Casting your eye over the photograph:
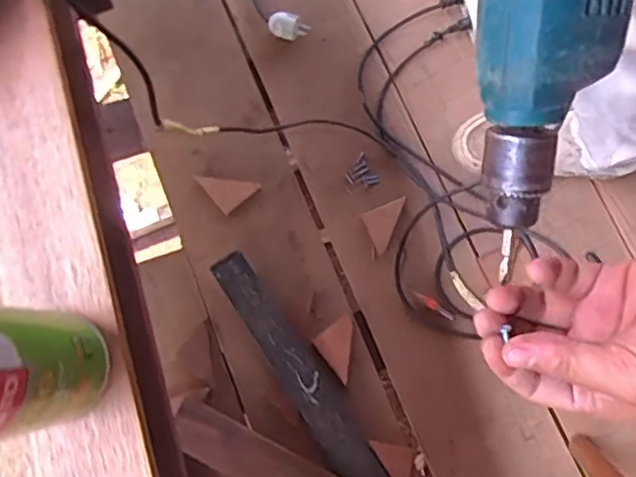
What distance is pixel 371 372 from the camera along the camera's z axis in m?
0.857

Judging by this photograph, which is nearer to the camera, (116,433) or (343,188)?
(116,433)

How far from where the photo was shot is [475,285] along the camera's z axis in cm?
87.3

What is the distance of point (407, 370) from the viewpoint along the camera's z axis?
0.862 m

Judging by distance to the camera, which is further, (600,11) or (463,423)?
(463,423)

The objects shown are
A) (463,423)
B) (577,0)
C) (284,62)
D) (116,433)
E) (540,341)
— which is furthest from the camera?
(284,62)

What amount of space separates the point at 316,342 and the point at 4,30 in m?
0.563

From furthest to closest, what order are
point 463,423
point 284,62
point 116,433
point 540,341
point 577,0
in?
point 284,62 > point 463,423 > point 116,433 > point 540,341 > point 577,0

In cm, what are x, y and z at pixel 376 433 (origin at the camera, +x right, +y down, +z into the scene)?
(7.9, 26.4, 84.0)

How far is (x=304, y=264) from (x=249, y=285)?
0.084 m

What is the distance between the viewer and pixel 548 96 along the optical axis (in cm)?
26.4

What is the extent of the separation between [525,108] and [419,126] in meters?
0.666

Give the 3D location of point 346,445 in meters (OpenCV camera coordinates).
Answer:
(0.038, 0.277, 0.831)

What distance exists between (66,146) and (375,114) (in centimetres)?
59.7

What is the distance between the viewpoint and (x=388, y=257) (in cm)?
88.7

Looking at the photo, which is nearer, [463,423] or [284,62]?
[463,423]

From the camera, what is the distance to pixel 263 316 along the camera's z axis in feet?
2.842

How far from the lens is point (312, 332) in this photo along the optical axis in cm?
86.5

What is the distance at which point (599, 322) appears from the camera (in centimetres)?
32.3

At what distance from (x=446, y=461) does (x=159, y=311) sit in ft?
1.483

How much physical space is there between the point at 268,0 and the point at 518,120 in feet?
2.563

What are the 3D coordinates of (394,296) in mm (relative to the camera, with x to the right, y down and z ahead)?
(109, 83, 883)

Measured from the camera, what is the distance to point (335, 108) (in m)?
0.921
